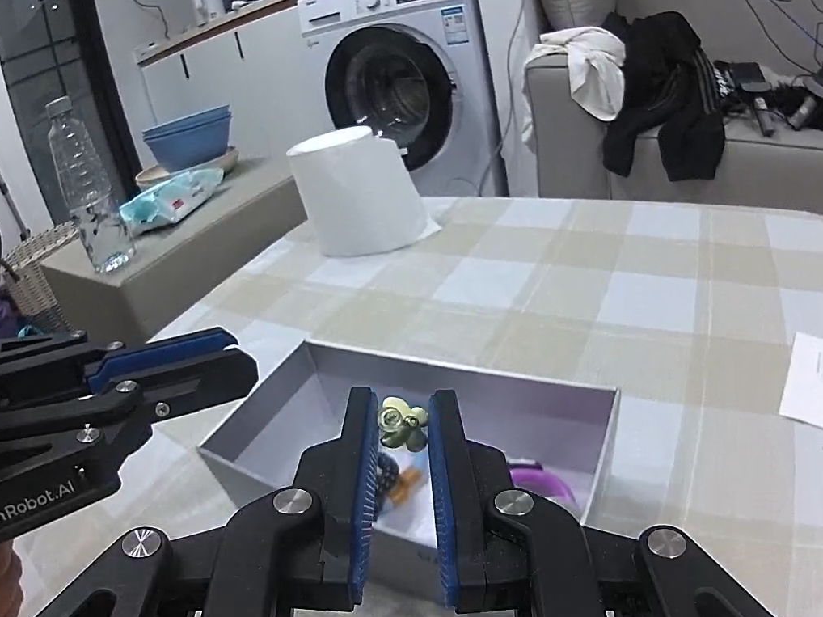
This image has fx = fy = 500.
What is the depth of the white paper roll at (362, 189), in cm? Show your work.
Actual span ~ 11.6 cm
Opposite edges: (306, 212), (407, 172)
Span in pixels = sqrt((407 - 306)**2 + (212 - 172)**2) = 109 px
Depth = focal length * actual span / span in pixels = 500 * 11.6 / 109 = 53.2 cm
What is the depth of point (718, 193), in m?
0.940
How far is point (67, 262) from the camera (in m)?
0.615
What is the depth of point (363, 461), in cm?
9.5
